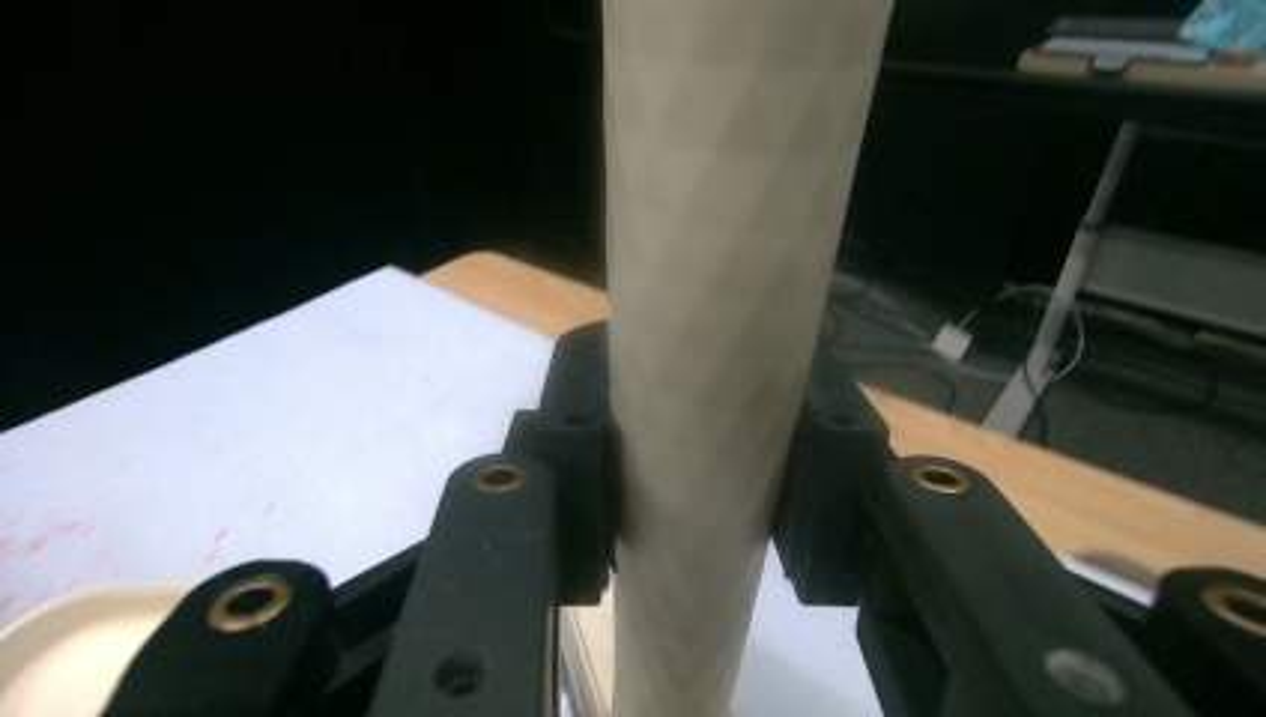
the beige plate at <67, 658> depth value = 26.0 centimeters
